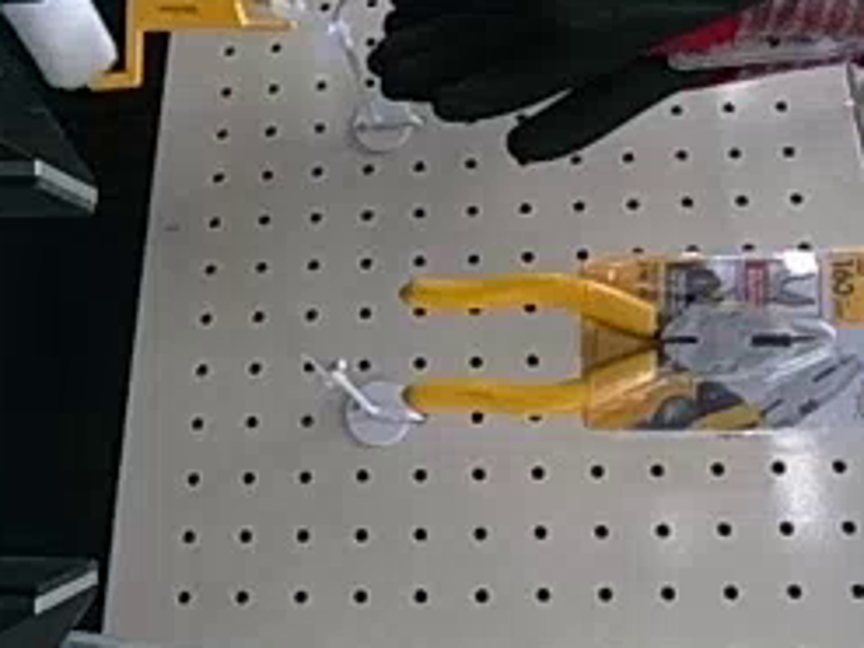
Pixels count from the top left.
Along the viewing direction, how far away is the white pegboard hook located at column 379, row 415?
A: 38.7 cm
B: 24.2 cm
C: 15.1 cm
A
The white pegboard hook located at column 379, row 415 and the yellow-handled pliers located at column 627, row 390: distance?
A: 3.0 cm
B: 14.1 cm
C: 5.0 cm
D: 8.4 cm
B
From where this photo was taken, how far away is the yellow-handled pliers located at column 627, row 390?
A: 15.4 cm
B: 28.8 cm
B
